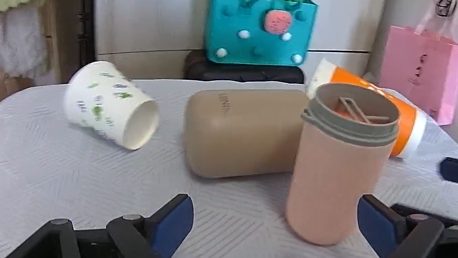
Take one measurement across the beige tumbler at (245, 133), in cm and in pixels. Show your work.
Actual span ≈ 7.7 cm
Edge pixels: (245, 85), (245, 176)
Span in pixels = 176 − 85 = 91 px
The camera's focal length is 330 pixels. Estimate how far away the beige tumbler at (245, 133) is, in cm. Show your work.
Distance = focal length × actual span ÷ span in pixels = 330 × 7.7 ÷ 91 = 27.9 cm
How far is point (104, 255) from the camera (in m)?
0.086
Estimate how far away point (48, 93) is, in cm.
35.1
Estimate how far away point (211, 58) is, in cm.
89.3
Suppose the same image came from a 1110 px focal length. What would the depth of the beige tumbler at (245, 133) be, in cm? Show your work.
Distance = focal length × actual span ÷ span in pixels = 1110 × 7.7 ÷ 91 = 93.9 cm
